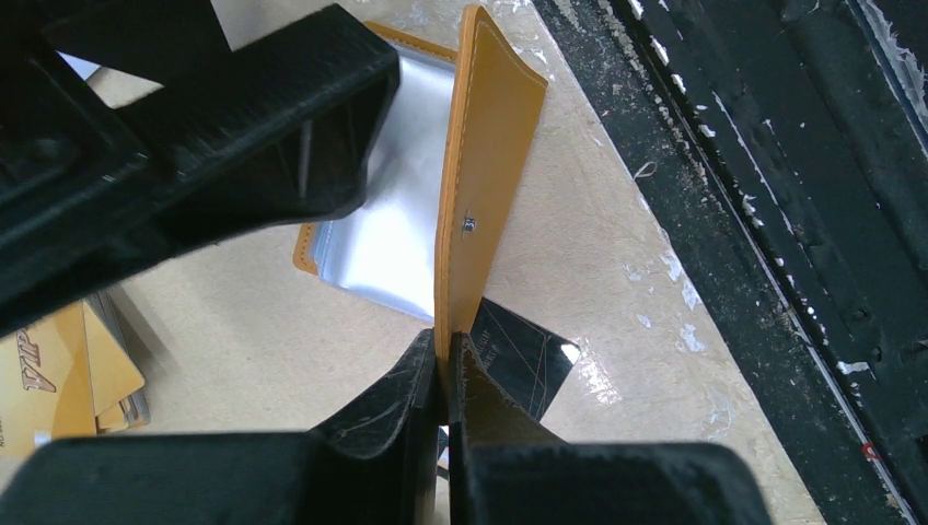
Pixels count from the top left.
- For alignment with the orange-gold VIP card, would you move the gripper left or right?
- I'm going with left.
